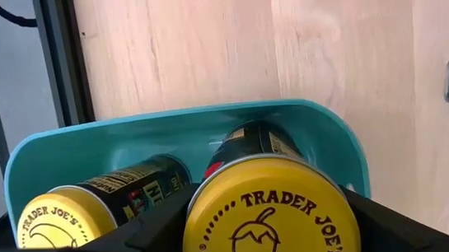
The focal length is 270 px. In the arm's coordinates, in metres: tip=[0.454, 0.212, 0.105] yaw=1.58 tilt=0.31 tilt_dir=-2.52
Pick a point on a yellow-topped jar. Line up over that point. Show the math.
Yellow-topped jar: pixel (268, 226)
Where the gripper would land: (264, 196)
Offset right in the picture: about 0.005 m
Offset up in the picture: about 0.004 m
Picture right, in the arm's axes = (cos(yaw), sin(yaw)) = (cos(1.58), sin(1.58)) = (-0.009, 1.000)
Picture up, in the arm's axes = (-sin(yaw), cos(yaw)) = (-1.000, -0.009)
Move = offset right * picture right + offset up * picture up = 0.005 * (-0.009, 1.000) + 0.004 * (-1.000, -0.009) = (-0.004, 0.005) m
Target = tip + move = (0.454, 0.212) + (-0.004, 0.005) = (0.450, 0.217) m
Distance to move = sqrt((-0.004)^2 + 0.005^2) = 0.006 m
Lined up already (within 0.02 m)? 0.006 < 0.02, so yes
